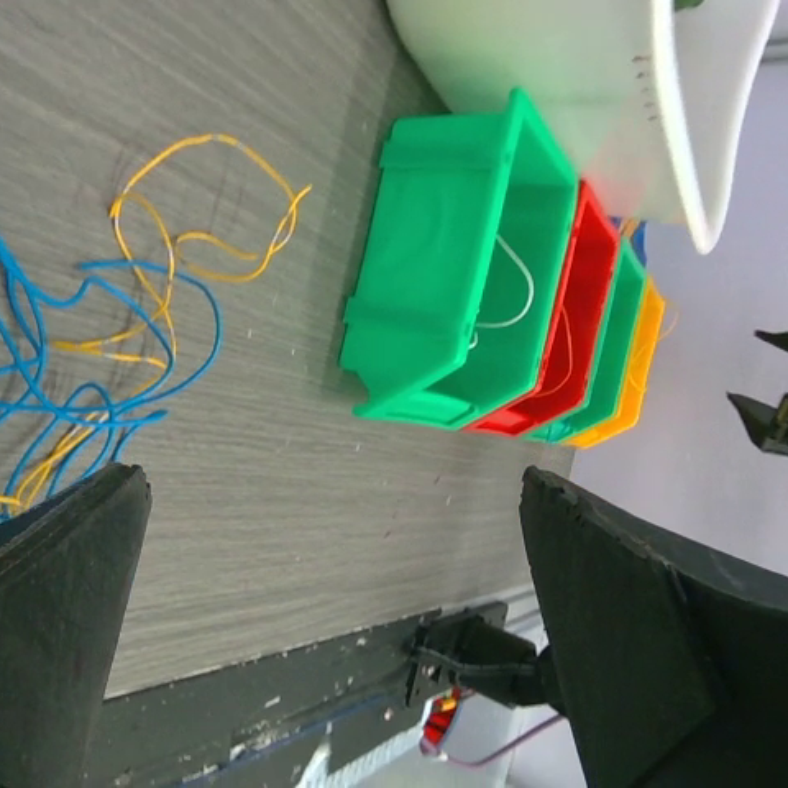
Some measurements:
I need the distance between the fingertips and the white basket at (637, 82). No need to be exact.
approximately 10 inches
